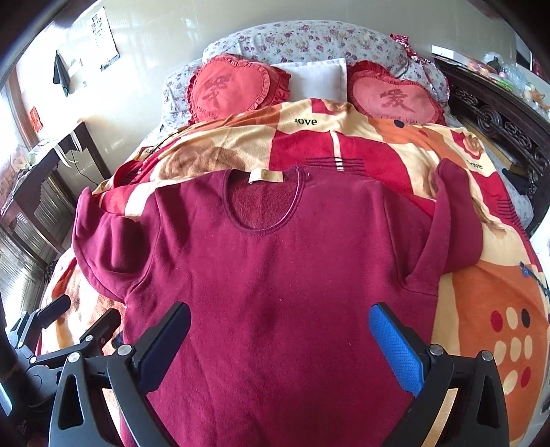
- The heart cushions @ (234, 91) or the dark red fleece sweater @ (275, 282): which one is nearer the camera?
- the dark red fleece sweater
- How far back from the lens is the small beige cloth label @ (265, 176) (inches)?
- ~11.7in
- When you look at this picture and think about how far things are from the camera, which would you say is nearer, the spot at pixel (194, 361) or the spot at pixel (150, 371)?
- the spot at pixel (150, 371)
